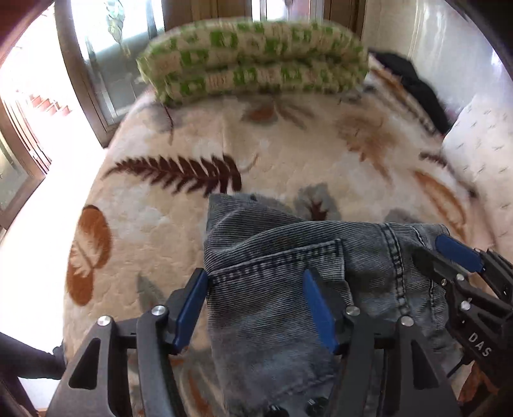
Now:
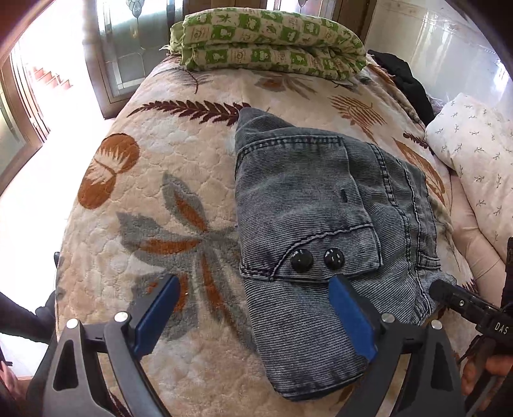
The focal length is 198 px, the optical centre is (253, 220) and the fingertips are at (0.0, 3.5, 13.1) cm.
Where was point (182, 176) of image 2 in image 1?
[157, 281]
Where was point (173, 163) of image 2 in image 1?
[146, 261]
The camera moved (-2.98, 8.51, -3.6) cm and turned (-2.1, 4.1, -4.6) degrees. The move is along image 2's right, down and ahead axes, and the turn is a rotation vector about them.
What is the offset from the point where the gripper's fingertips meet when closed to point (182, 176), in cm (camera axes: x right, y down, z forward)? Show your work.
Same point in image 1: (157, 281)
Lens distortion: too large to triangulate
Depth by eye ≈ 18.6 cm
Right of the camera ≈ -7.1 cm
Down from the camera ≈ -4.4 cm
From the fingertips = (right, down, depth) - fingertips = (-7.1, -4.4, 18.6) - (0.0, 3.5, 13.1) = (-7.1, -7.9, 5.5) cm
Would the fingertips close on that exact spot? no
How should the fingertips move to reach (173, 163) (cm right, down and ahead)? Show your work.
Same point in image 1: (146, 261)
Lens distortion: too large to triangulate
Depth by eye ≈ 19.3 cm
Right of the camera ≈ -8.5 cm
Down from the camera ≈ -6.1 cm
From the fingertips = (right, down, depth) - fingertips = (-8.5, -6.1, 19.3) - (0.0, 3.5, 13.1) = (-8.5, -9.6, 6.2) cm
Would the fingertips close on that exact spot? no
